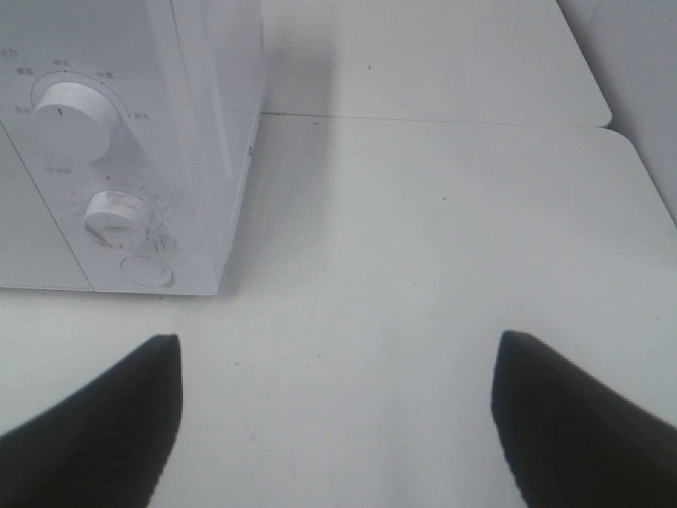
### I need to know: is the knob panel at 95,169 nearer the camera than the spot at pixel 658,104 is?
Yep.

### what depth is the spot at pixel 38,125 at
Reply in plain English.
It's roughly 259 mm from the lens.

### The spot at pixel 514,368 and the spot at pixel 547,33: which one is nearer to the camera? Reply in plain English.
The spot at pixel 514,368 is closer to the camera.

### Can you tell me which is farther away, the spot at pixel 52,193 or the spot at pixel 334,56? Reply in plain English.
It's the spot at pixel 334,56.

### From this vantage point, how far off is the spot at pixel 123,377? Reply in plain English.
It's roughly 94 mm from the lens.

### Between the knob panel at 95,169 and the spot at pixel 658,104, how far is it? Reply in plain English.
510 mm

